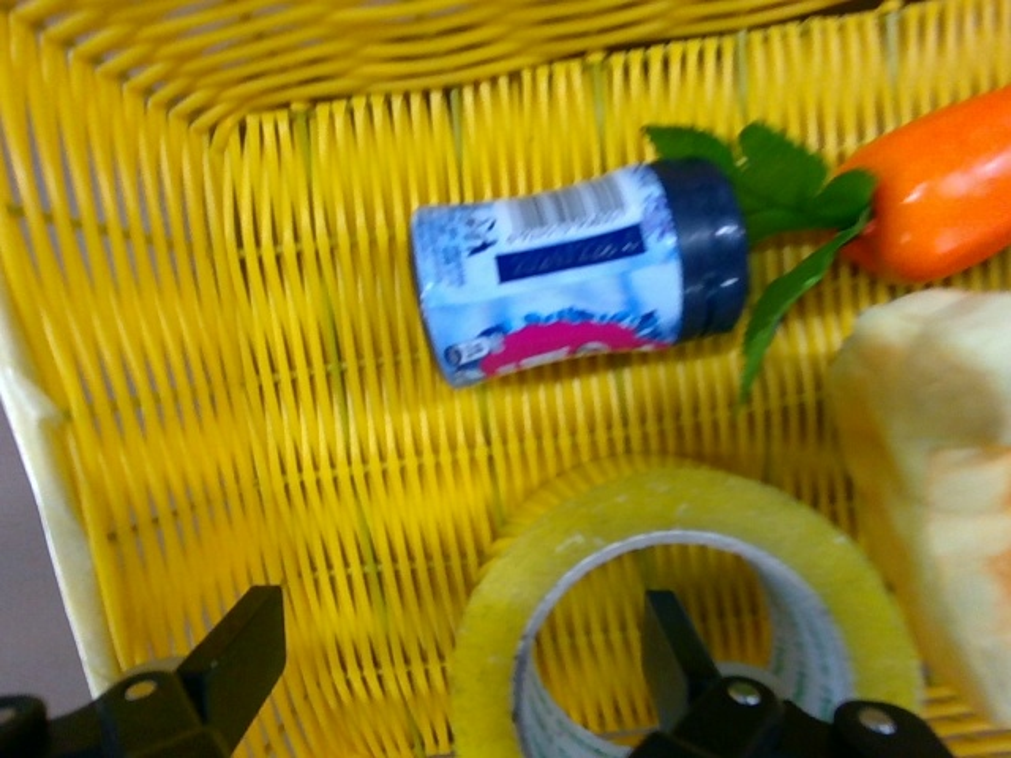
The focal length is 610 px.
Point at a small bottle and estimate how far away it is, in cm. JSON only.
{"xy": [626, 259], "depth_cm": 14.0}
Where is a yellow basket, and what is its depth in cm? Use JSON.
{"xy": [237, 419], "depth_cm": 18.7}
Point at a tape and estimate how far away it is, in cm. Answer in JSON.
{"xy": [841, 638], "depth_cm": 14.5}
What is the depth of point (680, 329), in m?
0.150
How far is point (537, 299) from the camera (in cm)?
14.3
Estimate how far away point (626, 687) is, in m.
0.203
